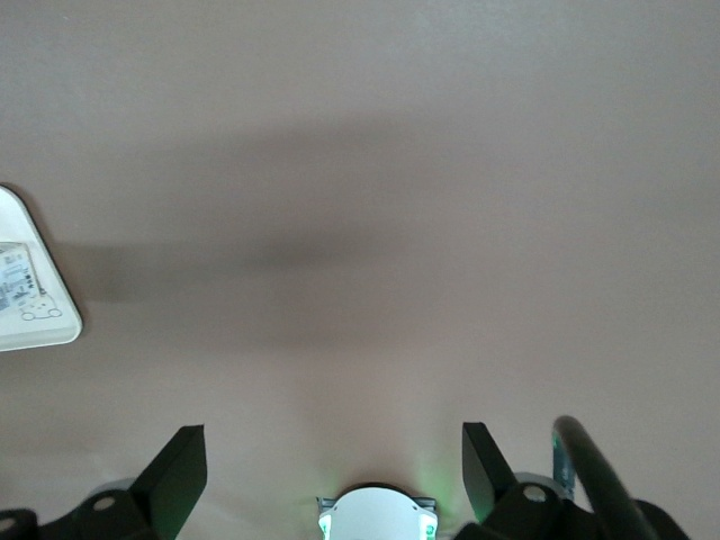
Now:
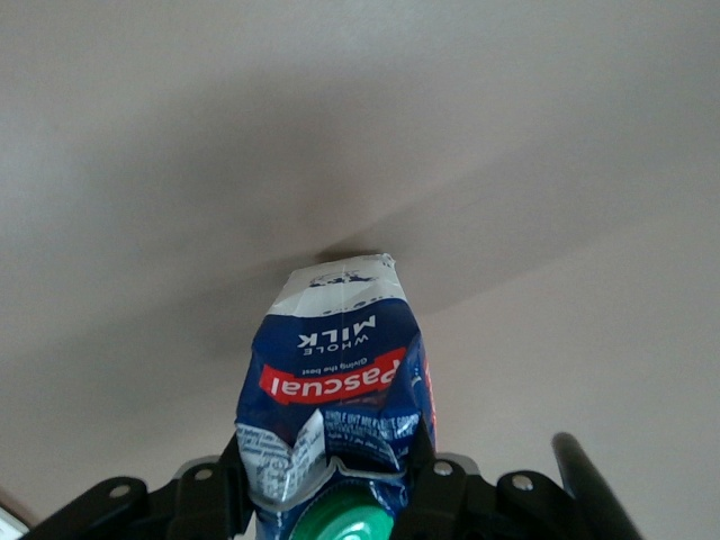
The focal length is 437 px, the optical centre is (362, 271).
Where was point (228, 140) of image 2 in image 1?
[328, 61]
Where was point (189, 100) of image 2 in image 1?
[312, 28]
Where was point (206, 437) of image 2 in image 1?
[238, 282]
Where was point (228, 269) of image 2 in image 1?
[298, 153]
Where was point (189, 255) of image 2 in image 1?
[275, 135]
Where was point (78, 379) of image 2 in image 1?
[165, 207]
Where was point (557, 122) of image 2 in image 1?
[544, 109]
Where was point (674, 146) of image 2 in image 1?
[620, 149]
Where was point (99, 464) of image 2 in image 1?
[154, 281]
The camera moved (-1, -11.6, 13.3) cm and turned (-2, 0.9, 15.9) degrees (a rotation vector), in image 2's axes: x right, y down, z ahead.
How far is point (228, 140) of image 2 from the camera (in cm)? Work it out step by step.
Same point in image 1: (328, 61)
Lens distortion: small
Without the rotation = (328, 61) rotated by (2, -0.9, -15.9) degrees = (261, 60)
Shift in y = 60 − 140 = -80 px
Pixels from centre = 60 − 271 = -211 px
Depth = (focal length × move down − pixels from centre × move ahead) / shift = (437 × (-11.6) − (-211) × 13.3) / (-80) = (-5069.2 − (-2806.3)) / (-80) = -2262.9 / (-80) = 28.3 cm
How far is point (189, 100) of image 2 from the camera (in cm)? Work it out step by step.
Same point in image 1: (312, 28)
Lens distortion: small
Without the rotation = (312, 28) rotated by (2, -0.9, -15.9) degrees = (236, 32)
Shift in y = 32 − 100 = -68 px
Pixels from centre = 32 − 271 = -239 px
Depth = (focal length × move down − pixels from centre × move ahead) / shift = (437 × (-11.6) − (-239) × 13.3) / (-68) = (-5069.2 − (-3178.7)) / (-68) = -1890.5 / (-68) = 27.8 cm
